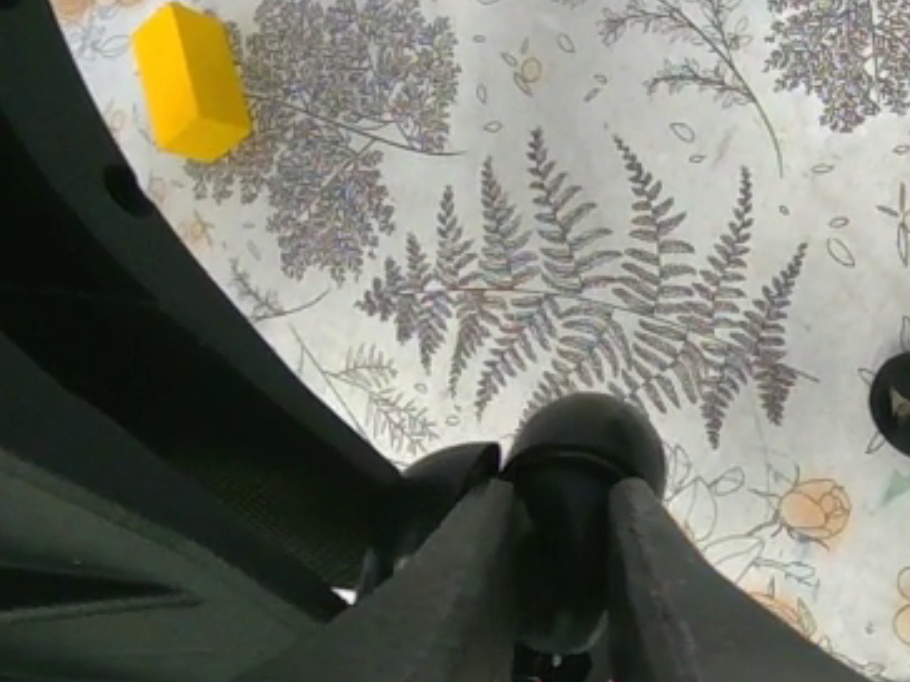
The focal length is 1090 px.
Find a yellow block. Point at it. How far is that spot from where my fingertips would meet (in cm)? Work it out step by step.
Where the fingertips would meet: pixel (558, 504), depth ~ 14.9 cm
Yellow block: pixel (181, 38), depth ~ 39.3 cm
Forward = object depth - fingertip depth = 39.3 - 14.9 = 24.4 cm
Right of the fingertips ~ -13.8 cm
Down from the fingertips ~ -13.9 cm
Total distance = sqrt(forward**2 + right**2 + down**2) = sqrt(24.4**2 + (-13.8)**2 + (-13.9)**2) = 31.3 cm
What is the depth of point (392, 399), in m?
0.365
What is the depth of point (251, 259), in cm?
40.3
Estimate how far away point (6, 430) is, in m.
0.125
